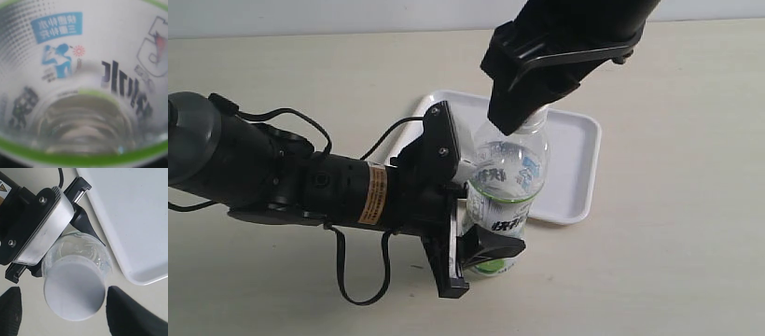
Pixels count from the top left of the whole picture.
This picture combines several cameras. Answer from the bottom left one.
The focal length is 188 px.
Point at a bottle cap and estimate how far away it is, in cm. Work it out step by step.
Position in the image: (74, 289)
Endpoints: (74, 255), (74, 320)
Size in the image = 320 - 255 = 65 px
Real size ≈ 4.0 cm
Depth = focal length * real size / size in the image = 188 * 4.0 / 65 = 11.6 cm
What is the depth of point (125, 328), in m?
0.090
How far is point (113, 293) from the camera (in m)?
0.106
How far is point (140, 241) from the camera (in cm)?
32.9
